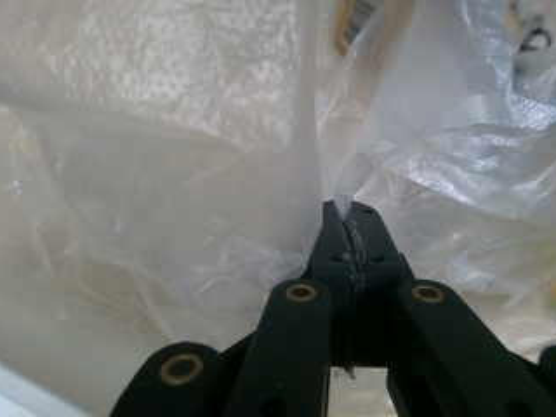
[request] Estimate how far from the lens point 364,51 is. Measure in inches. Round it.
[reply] 6 in
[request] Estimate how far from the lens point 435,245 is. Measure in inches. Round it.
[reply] 5 in
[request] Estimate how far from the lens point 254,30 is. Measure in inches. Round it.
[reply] 6 in
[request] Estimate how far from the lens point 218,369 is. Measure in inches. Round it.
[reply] 2 in
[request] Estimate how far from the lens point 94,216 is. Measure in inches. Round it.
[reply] 6 in
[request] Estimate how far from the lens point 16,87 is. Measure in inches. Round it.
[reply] 6 in
